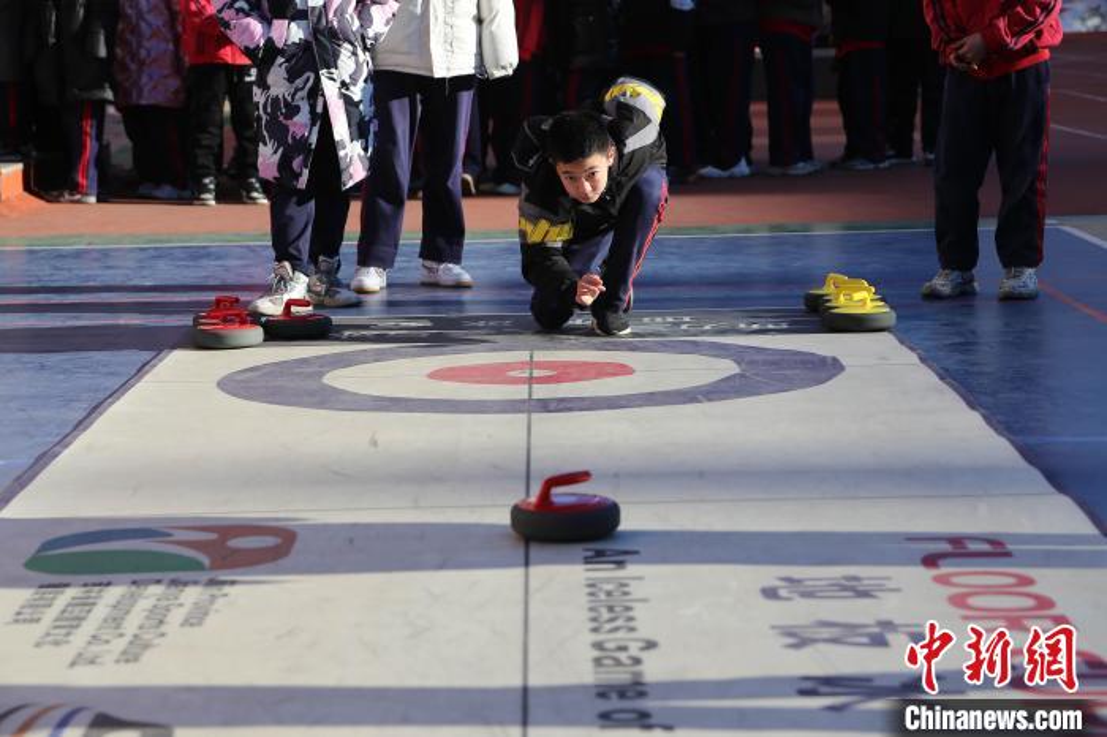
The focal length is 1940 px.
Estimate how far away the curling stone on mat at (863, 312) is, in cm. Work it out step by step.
Edge pixels: (821, 314), (895, 314)
Physical span ≈ 27.1 cm
Apparent span = 895 - 821 = 74 px
Depth = focal length * physical span / apparent span = 1940 * 27.1 / 74 = 710.5 cm
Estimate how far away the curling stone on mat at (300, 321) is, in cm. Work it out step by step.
Edge pixels: (259, 319), (331, 319)
Physical span ≈ 26.9 cm
Apparent span = 331 - 259 = 72 px
Depth = focal length * physical span / apparent span = 1940 * 26.9 / 72 = 724.8 cm
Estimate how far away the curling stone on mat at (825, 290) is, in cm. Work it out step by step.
Edge pixels: (840, 273), (806, 311)
Physical span ≈ 19.6 cm
Apparent span = sqrt((840 - 806)^2 + (311 - 273)^2) = 51 px
Depth = focal length * physical span / apparent span = 1940 * 19.6 / 51 = 745.6 cm
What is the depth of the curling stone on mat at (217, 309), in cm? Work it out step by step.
Edge pixels: (193, 318), (246, 312)
Physical span ≈ 19.9 cm
Apparent span = sqrt((246 - 193)^2 + (318 - 312)^2) = 53 px
Depth = focal length * physical span / apparent span = 1940 * 19.9 / 53 = 728.4 cm
